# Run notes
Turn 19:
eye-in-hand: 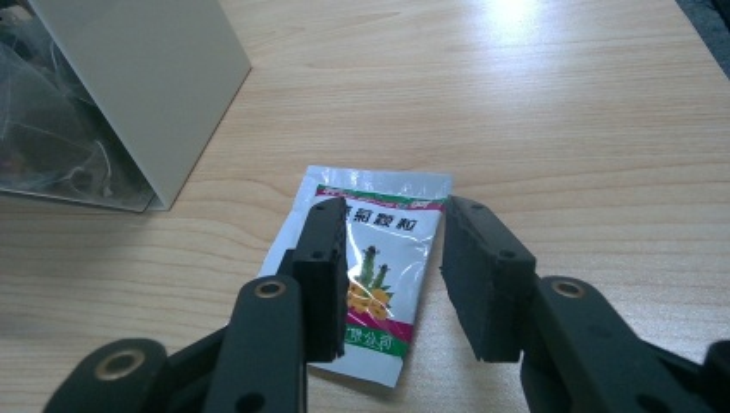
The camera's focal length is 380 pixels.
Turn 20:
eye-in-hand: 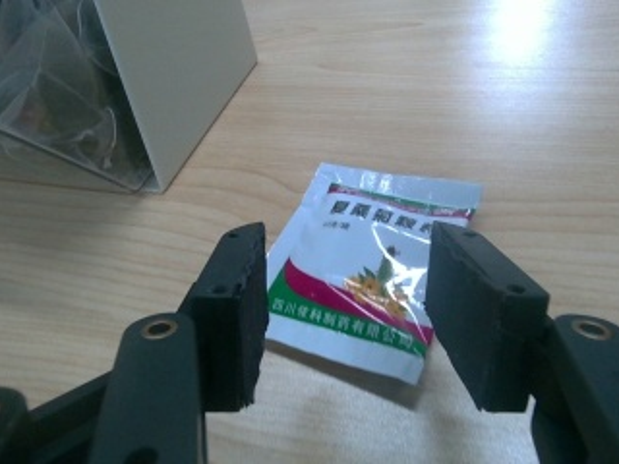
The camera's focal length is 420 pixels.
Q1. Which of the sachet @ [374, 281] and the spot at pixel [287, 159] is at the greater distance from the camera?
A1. spot at pixel [287, 159]

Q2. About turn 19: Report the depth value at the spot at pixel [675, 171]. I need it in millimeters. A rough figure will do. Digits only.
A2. 142

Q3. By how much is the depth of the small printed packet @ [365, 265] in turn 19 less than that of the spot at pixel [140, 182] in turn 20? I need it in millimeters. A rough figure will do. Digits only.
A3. 65

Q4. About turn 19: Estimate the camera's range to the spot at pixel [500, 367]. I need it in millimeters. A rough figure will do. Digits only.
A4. 118

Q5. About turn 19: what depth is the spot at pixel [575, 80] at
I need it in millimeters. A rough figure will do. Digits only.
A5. 181

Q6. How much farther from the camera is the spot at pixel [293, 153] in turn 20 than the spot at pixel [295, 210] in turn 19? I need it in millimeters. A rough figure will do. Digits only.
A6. 38

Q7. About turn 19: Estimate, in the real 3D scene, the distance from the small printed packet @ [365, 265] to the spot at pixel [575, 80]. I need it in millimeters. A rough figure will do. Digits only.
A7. 138

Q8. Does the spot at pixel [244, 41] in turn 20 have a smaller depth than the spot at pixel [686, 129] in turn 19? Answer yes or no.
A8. no

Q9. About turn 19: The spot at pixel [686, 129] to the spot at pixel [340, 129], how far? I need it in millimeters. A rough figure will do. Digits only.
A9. 153

